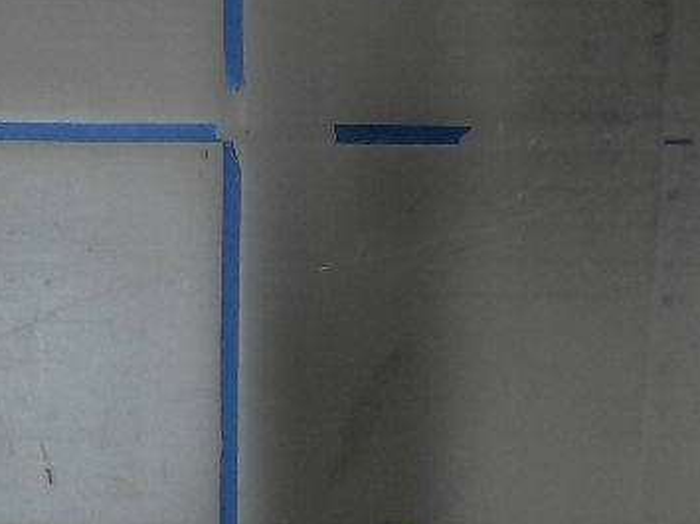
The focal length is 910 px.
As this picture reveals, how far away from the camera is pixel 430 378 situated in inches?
20.94

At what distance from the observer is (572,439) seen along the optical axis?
21.59 inches

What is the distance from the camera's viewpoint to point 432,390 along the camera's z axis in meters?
0.533

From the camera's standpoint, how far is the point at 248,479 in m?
0.528

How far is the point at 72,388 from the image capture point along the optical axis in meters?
0.507

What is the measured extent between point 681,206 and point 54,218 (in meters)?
0.350

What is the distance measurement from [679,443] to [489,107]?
0.740 ft

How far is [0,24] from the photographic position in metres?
0.471

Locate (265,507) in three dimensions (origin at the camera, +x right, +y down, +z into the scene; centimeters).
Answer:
(-4.9, 14.1, 53.2)

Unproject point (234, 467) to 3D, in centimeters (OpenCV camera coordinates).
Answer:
(-6.7, 11.8, 52.6)

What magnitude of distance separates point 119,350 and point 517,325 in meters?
0.225

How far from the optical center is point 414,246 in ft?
1.701

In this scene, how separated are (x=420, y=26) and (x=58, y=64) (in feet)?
0.648

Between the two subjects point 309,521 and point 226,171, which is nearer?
point 226,171

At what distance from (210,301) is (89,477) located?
0.124 metres

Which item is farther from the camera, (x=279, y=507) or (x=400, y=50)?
(x=279, y=507)

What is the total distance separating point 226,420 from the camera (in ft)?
1.708

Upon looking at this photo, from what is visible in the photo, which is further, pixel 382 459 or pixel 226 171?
pixel 382 459

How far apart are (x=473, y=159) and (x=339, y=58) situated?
0.306ft

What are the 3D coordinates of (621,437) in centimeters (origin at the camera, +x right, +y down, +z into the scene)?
(15.5, 10.1, 55.2)

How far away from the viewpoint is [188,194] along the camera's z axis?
19.61 inches
